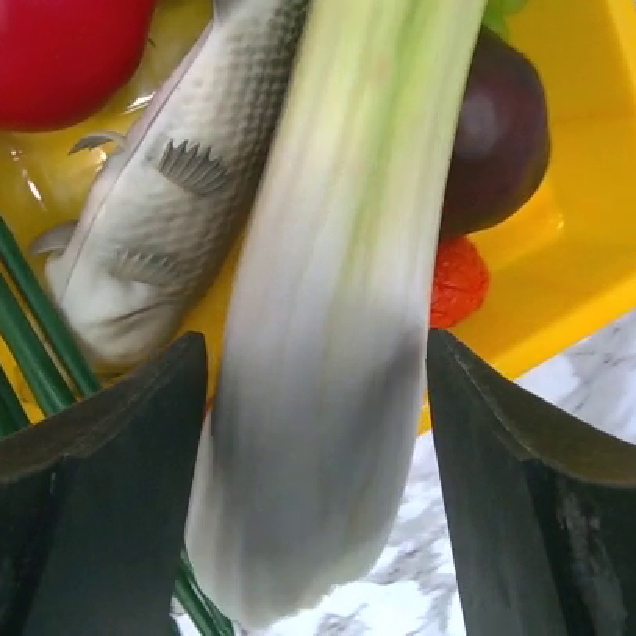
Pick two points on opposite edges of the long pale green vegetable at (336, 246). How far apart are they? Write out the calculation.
Actual size: about 4.2 cm
Edges: (248, 229), (432, 266)
Size in the image = sqrt((432 - 248)^2 + (266 - 229)^2) = 188 px
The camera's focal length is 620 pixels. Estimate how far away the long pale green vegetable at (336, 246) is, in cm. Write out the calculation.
Depth = focal length * actual size / size in the image = 620 * 4.2 / 188 = 13.9 cm
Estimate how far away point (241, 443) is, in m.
0.130
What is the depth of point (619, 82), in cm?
20.8
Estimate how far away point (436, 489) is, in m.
0.273
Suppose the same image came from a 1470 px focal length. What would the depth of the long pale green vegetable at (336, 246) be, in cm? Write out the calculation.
Depth = focal length * actual size / size in the image = 1470 * 4.2 / 188 = 32.8 cm
